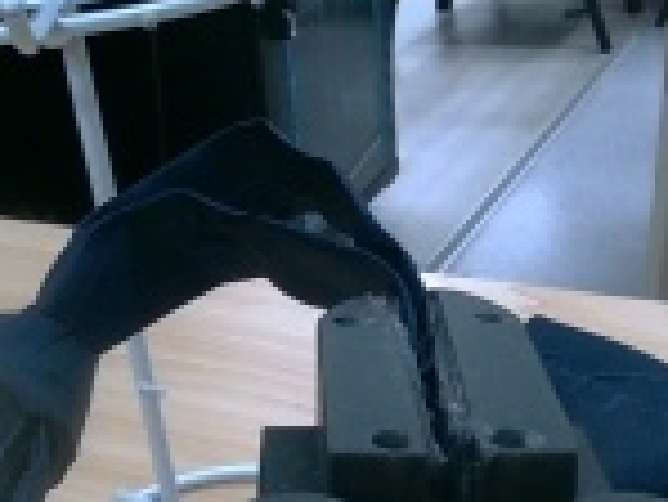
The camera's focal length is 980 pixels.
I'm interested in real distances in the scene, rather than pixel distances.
Operator: Estimate the distance that separates point x=203, y=499 and point x=298, y=401. Use a full sentence.
Robot: The direct distance between point x=203, y=499 and point x=298, y=401 works out to 0.07 m.
Operator: Compared with point x=298, y=401, is point x=567, y=212 closer to the camera? True or false?
Robot: false
Operator: Tell me how far into the scene point x=468, y=217 sits, measured from the camera. Use a full sentence.
Robot: Point x=468, y=217 appears at a camera distance of 2.13 m.
Operator: In this picture, how far from the camera is point x=203, y=499? Use a full sentence.
Robot: The camera sees point x=203, y=499 at a depth of 0.37 m.
Operator: how far between point x=217, y=64 and point x=468, y=217
Use a full sentence.
Robot: Measured in 3D, the distance from point x=217, y=64 to point x=468, y=217 is 0.81 m.
